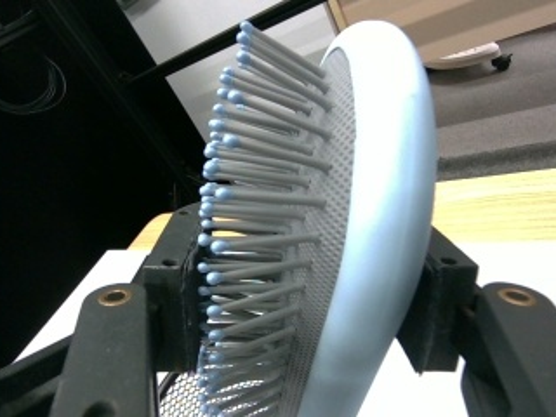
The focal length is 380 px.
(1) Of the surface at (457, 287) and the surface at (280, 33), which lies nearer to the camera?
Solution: surface at (457, 287)
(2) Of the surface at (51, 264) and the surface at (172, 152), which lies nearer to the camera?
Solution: surface at (51, 264)
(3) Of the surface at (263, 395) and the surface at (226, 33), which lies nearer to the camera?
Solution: surface at (263, 395)
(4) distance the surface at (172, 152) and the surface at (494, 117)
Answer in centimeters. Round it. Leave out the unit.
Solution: 118
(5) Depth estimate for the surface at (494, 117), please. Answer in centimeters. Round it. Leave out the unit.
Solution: 138
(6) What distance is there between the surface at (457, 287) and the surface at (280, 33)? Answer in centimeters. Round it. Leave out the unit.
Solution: 134
